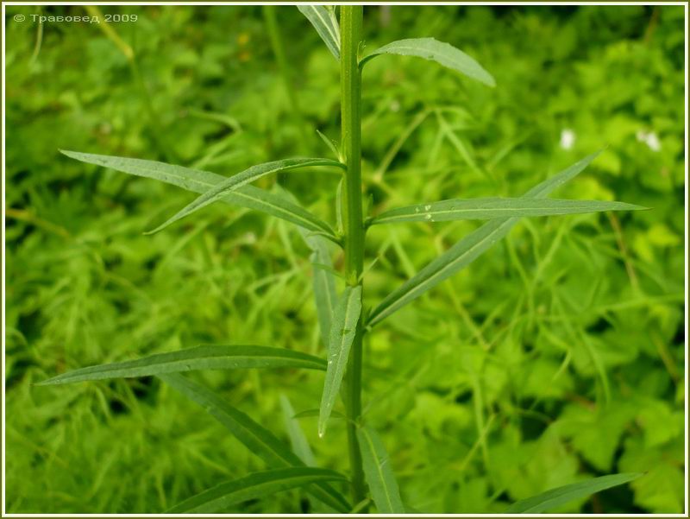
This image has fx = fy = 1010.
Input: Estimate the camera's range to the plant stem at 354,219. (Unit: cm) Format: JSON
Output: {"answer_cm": 26.2}
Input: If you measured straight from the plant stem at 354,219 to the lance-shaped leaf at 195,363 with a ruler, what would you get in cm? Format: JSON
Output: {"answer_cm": 5.5}
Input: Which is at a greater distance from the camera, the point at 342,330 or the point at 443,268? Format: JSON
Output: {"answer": "point at 443,268"}
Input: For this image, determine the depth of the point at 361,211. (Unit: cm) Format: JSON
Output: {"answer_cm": 26.2}
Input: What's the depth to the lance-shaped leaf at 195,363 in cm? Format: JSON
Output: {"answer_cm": 25.8}
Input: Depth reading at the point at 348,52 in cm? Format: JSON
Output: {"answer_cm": 24.3}
